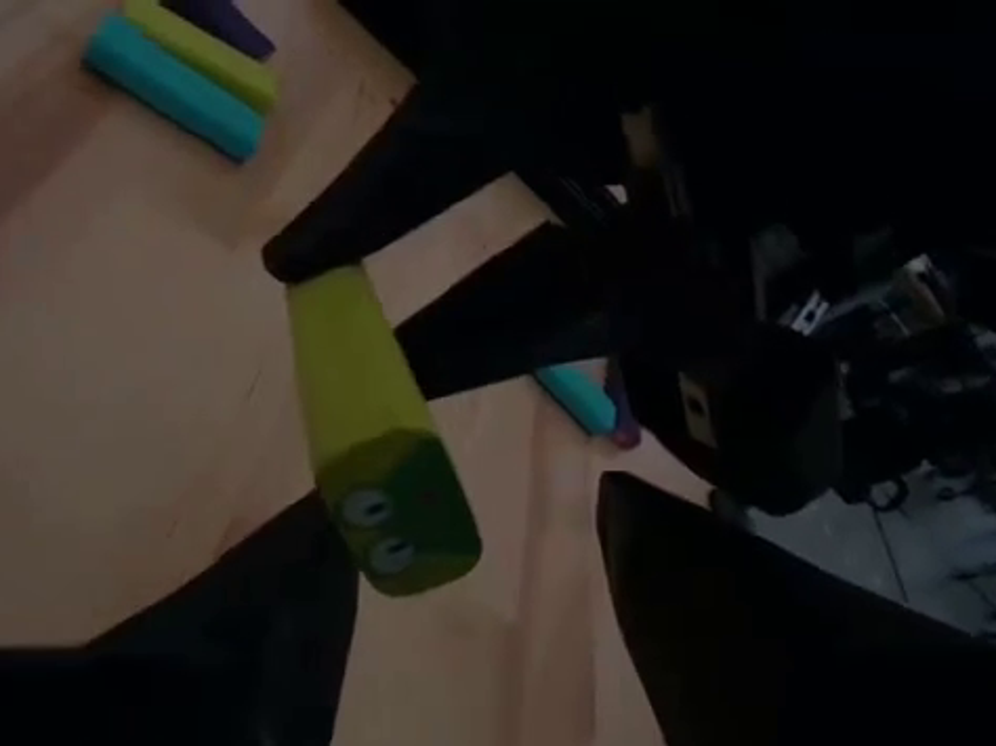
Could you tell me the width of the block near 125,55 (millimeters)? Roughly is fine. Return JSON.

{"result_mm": 22}

